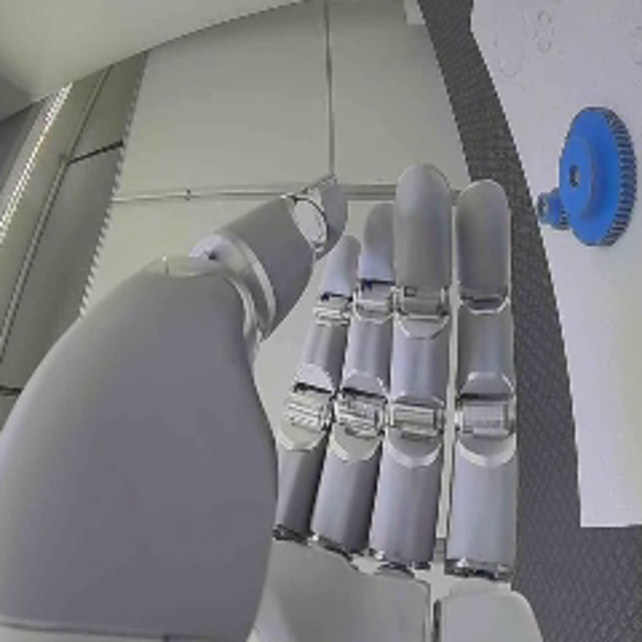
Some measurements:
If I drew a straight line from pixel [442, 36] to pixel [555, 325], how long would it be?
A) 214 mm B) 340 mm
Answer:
B
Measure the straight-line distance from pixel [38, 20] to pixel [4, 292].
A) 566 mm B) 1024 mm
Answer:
B
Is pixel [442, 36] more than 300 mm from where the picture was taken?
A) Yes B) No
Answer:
A
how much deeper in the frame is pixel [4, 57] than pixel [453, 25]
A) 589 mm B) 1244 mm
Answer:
A
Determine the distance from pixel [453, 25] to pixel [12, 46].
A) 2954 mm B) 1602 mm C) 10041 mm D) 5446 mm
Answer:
B
